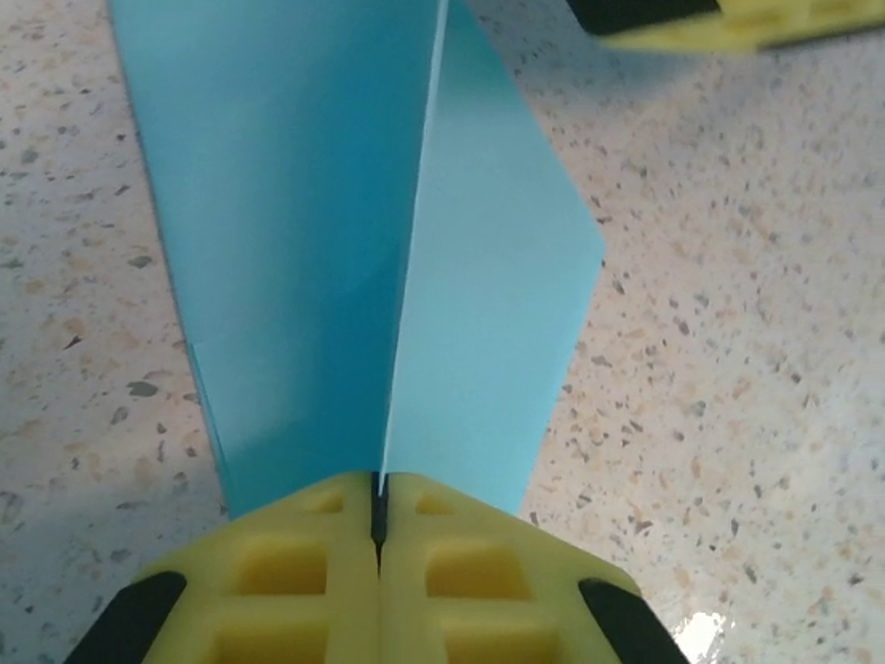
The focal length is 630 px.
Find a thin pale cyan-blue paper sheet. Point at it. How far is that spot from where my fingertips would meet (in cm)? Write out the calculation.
Where the fingertips would meet: at (381, 508), depth ≈ 9.3 cm
Thin pale cyan-blue paper sheet: at (381, 240), depth ≈ 13.6 cm
Ahead = object depth - fingertip depth = 13.6 - 9.3 = 4.3 cm
Right of the fingertips ≈ 0.1 cm
Down from the fingertips ≈ -4.3 cm
Straight-line distance = √(ahead² + right² + down²) = √(4.3² + 0.1² + (-4.3)²) = 6.1 cm
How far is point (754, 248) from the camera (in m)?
0.15
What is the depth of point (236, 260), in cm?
12.8
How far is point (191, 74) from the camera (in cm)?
14.8
